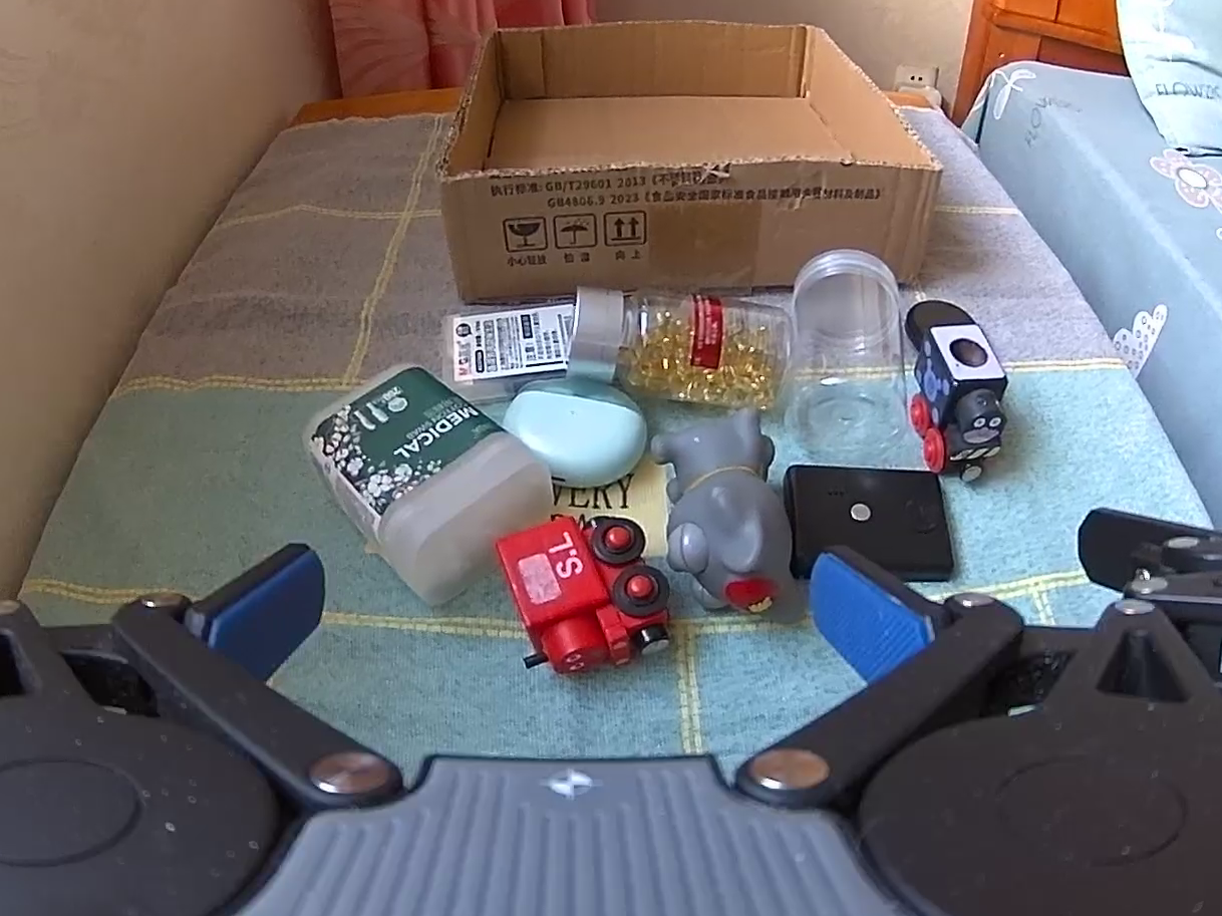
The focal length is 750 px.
Input: Could a parallel gripper set to 90 mm close around the container @ x=418, y=469?
Output: Yep.
Input: Judging by the image, how wide do you think the red train @ x=591, y=604 is?
Output: 48 mm.
Input: Looking at this photo, what's the depth of the container @ x=418, y=469?
Output: 261 mm.
Input: Tell me the distance between the camera and the red train @ x=591, y=604.
Output: 236 mm.
